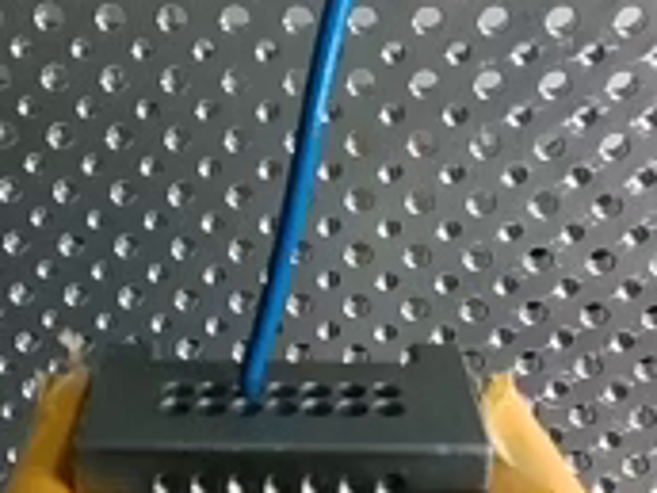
(1) what is distance of the spot at pixel x=63, y=265 to the camera
Solution: ~39.9 centimeters.
(2) Q: distance between the spot at pixel x=639, y=280 and the spot at pixel x=63, y=265?
Solution: ~19.7 centimeters.
(3) What is the depth value of the spot at pixel x=471, y=349?
Solution: ~40.5 centimeters.
(4) Say the depth of the spot at pixel x=571, y=307.
Solution: ~39.5 centimeters.
(5) Depth reading at the spot at pixel x=632, y=36?
Solution: ~35.5 centimeters.
(6) Please compute the straight-line distance between the spot at pixel x=334, y=143 and the spot at pixel x=471, y=349.
Solution: ~9.0 centimeters.
(7) How far does the camera sit from the spot at pixel x=334, y=143?
Solution: ~37.4 centimeters.
(8) How far away from the viewer does the spot at pixel x=639, y=280 sit?
Solution: ~38.9 centimeters.
